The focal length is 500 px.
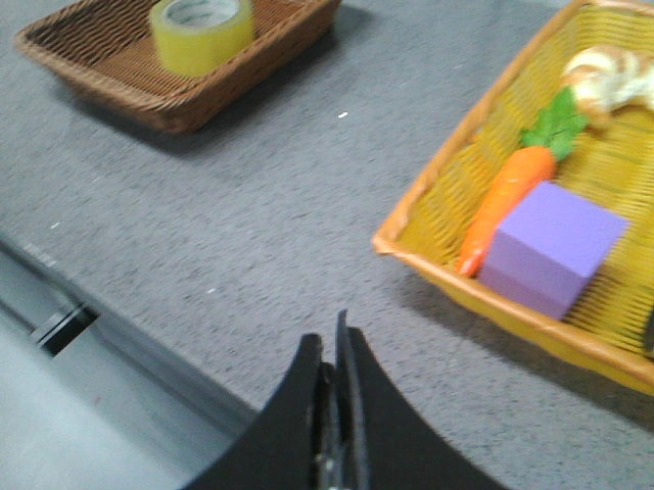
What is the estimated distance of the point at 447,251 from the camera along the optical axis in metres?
0.370

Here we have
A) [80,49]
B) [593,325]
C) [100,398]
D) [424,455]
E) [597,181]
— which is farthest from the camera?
[100,398]

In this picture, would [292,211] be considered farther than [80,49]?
No

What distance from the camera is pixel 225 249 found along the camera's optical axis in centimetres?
40.9

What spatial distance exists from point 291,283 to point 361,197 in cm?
10.8

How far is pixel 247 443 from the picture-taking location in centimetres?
7.2

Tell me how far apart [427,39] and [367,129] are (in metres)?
0.195

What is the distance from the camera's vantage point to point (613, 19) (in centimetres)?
49.2

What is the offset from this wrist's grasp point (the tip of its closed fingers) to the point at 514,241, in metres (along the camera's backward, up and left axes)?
(-0.198, 0.027, -0.116)

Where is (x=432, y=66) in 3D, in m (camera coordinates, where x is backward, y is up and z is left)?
(-0.581, 0.191, -0.125)

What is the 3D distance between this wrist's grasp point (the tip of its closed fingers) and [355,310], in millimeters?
251

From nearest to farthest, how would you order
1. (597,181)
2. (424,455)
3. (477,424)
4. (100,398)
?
(424,455), (477,424), (597,181), (100,398)

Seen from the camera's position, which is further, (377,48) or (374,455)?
(377,48)

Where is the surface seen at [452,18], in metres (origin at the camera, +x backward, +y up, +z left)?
(-0.656, 0.277, -0.166)

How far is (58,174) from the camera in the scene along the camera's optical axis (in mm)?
481

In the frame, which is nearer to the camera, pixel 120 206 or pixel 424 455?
pixel 424 455

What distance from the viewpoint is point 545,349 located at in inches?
13.31

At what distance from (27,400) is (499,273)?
1296 mm

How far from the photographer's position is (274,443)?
2.81 inches

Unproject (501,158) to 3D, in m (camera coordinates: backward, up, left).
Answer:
(-0.428, 0.063, -0.150)

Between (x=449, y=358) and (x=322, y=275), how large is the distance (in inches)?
4.39

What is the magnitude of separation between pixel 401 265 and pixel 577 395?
0.144m

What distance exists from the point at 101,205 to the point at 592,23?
1.634ft

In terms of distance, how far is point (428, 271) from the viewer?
0.300 metres

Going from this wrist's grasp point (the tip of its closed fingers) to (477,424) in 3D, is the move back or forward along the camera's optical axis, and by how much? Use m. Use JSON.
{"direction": "forward", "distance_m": 0.191}

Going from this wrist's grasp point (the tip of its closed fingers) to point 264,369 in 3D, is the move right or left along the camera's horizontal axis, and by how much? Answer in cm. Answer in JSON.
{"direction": "left", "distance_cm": 4.3}

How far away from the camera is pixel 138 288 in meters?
0.387
